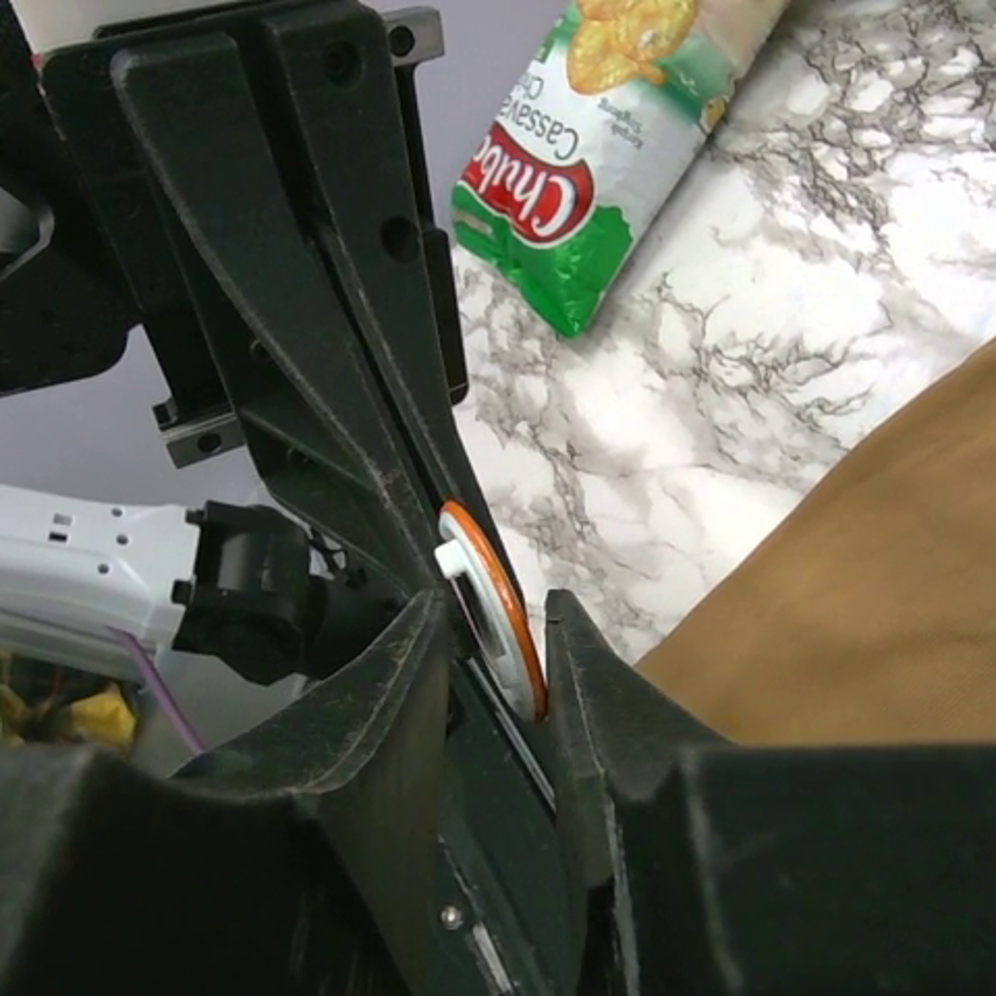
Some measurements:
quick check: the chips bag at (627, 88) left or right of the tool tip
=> right
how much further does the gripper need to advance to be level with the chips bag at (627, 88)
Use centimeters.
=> roughly 40.0 centimeters
